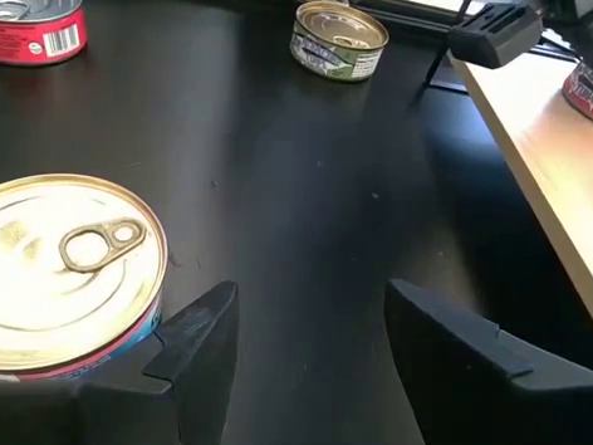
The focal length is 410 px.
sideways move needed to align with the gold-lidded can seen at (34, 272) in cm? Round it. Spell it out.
Ten centimetres left.
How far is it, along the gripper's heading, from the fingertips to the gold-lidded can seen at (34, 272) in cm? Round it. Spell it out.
Three centimetres.
